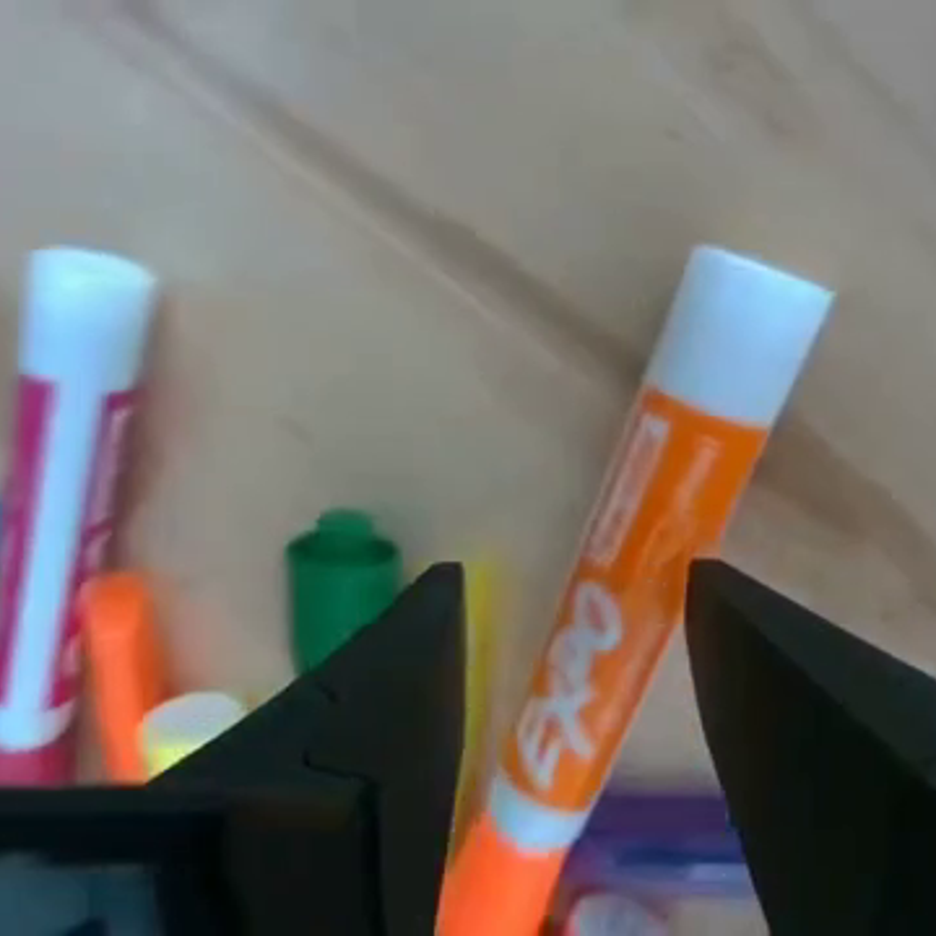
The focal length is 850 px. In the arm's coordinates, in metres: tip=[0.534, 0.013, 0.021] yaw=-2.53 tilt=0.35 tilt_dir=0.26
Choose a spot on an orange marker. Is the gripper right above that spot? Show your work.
Orange marker: pixel (617, 620)
Where the gripper would land: (608, 587)
Error right in the image ≈ 0.002 m
Error up in the image ≈ -0.005 m
Image right, in the arm's axes = (cos(yaw), sin(yaw)) = (cos(-2.53), sin(-2.53)) = (-0.819, -0.574)
Image up, in the arm's axes = (-sin(yaw), cos(yaw)) = (0.574, -0.819)
Move = error right × image right + error up × image up = 0.002 × (-0.819, -0.574) + (-0.005) × (0.574, -0.819) = (-0.005, 0.003) m
Target = tip + move = (0.534, 0.013) + (-0.005, 0.003) = (0.529, 0.016) m
Distance to move = √((-0.005)² + 0.003²) = 0.006 m
Lined up (within 0.02 m)? 0.006 < 0.02, so yes
